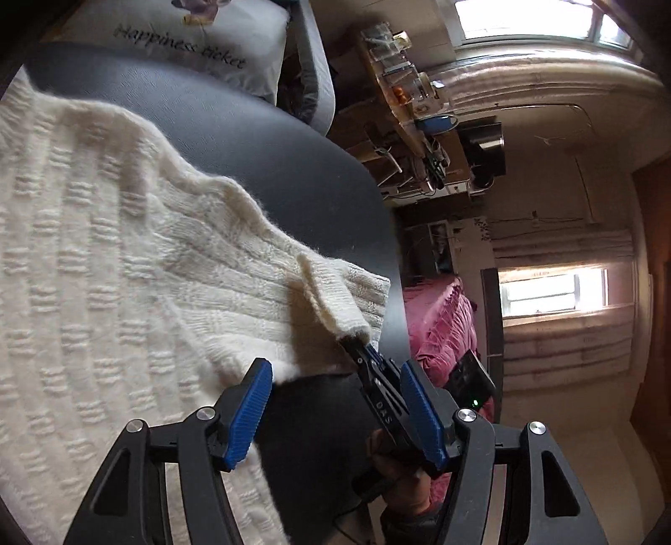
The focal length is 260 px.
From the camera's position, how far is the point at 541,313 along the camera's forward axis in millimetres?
2220

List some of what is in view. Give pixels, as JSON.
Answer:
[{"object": "whole sweater", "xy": [97, 260]}]

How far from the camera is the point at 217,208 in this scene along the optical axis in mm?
160

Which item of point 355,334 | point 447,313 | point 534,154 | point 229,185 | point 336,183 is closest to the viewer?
point 229,185

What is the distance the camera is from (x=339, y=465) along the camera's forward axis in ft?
0.870

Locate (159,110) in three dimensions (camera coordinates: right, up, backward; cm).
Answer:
(-14.0, 14.5, -13.0)

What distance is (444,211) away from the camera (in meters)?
2.435

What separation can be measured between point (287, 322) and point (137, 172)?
16.8 centimetres

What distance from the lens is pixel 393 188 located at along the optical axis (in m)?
1.485

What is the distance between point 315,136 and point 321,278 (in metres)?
0.223

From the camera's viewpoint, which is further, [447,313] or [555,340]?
[555,340]

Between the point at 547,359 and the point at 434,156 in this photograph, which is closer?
the point at 434,156

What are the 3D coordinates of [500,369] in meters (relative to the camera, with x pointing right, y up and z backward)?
(1.929, -0.896, -2.468)

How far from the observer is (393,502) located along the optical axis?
232 millimetres

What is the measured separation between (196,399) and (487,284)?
2886mm

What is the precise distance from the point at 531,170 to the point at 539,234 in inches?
27.56

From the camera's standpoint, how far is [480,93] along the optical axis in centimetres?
87.2

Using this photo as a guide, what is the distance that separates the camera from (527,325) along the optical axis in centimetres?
230.4
